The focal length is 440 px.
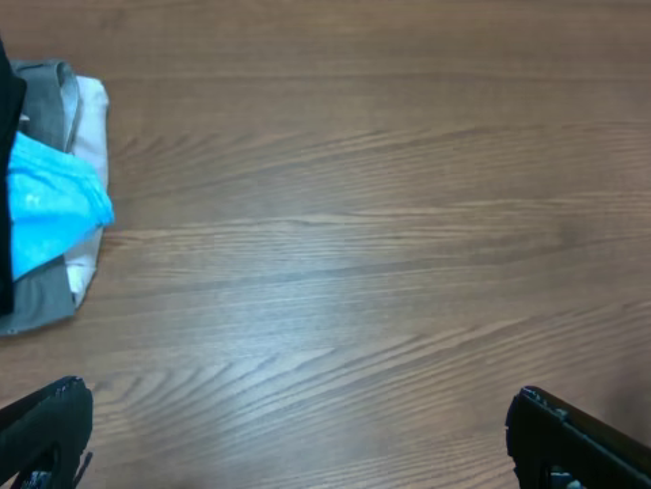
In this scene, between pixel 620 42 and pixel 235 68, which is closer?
pixel 235 68

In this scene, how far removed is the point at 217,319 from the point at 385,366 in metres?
0.198

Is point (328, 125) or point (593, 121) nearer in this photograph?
point (328, 125)

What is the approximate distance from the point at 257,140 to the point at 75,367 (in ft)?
1.103

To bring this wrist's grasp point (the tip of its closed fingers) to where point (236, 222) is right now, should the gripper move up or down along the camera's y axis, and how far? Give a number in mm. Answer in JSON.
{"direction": "up", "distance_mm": 61}

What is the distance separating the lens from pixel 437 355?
53.0 cm

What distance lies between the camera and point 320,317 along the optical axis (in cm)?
51.0

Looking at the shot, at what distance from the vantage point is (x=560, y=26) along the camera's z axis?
2.583 feet

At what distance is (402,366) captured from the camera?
0.515 m

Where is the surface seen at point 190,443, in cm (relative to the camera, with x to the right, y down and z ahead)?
(-13.6, 20.0, 43.5)

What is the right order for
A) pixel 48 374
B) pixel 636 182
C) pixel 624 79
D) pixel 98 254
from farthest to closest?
pixel 624 79 → pixel 636 182 → pixel 98 254 → pixel 48 374

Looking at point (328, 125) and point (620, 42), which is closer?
point (328, 125)

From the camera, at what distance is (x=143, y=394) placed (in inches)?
17.28

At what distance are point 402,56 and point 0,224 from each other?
57.3cm

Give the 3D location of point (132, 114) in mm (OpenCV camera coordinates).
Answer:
(-243, -162, 539)

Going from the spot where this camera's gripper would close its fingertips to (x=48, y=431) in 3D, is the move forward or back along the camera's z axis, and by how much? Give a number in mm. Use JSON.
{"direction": "back", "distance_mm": 18}

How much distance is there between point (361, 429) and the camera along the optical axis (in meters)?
0.480

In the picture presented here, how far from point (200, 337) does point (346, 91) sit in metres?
0.391

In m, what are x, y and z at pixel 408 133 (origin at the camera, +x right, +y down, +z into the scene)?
(0.117, -0.156, 0.630)

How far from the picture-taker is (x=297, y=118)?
594 millimetres

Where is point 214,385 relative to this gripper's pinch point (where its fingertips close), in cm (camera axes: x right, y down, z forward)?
(-11.1, 11.4, 36.4)

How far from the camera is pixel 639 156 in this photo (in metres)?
0.722

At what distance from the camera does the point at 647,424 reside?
56.6 centimetres

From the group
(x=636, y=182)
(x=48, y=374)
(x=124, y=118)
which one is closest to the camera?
(x=48, y=374)

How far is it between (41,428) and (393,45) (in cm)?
70.9

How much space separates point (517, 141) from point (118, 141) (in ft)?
1.835

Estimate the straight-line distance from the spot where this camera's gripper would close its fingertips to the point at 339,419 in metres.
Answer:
0.414
